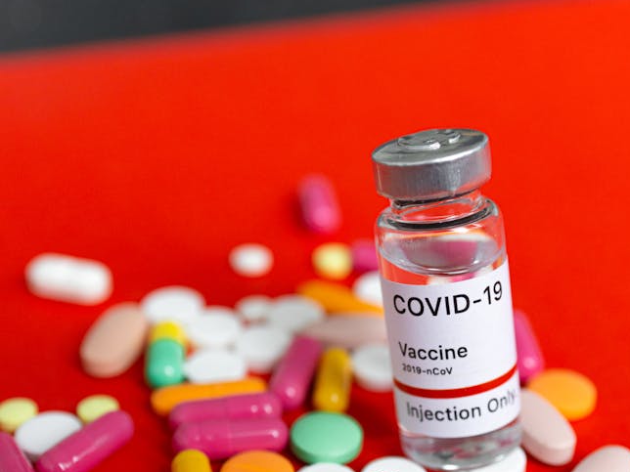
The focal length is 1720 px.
Actual length of the metal cap of vial at [432, 164], please. Measure in cm. Round it. Number only.

2

Looking at the picture, what's the actual width of the vaccine vial at [448, 300] in cm? Round it. Number only.

2

What is the longest measurement of the vaccine vial at [448, 300] in cm? Round it. Number only.

6

For this image, determine the depth of the metal cap of vial at [432, 164]. Measure in cm. Round it. Number only.

28

What's the depth of the vaccine vial at [448, 300] in this frame in cm? Round it. Number only.

28

How far off is the metal cap of vial at [432, 164] from the vaccine vial at [448, 300] in cm? Round it. Number only.

2

